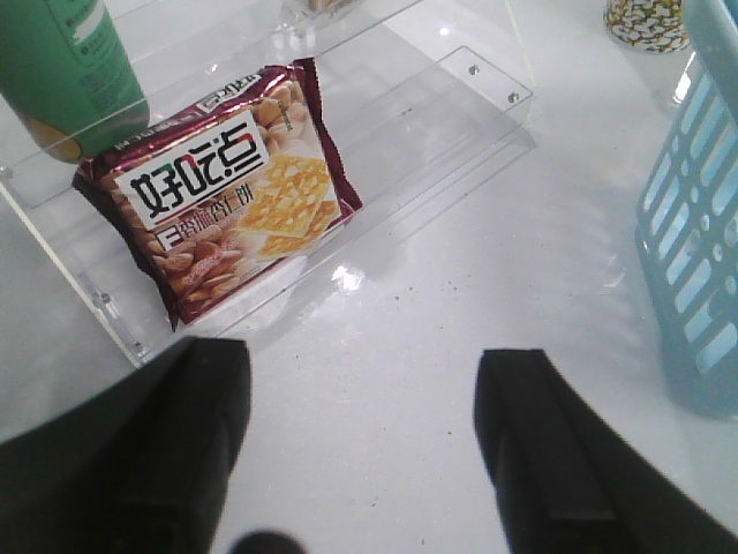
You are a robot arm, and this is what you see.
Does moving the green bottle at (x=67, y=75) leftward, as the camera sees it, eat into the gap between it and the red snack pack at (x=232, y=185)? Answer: no
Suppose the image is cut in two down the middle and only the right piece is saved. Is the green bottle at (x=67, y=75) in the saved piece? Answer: no
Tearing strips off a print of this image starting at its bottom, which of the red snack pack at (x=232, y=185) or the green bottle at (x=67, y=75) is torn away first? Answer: the red snack pack
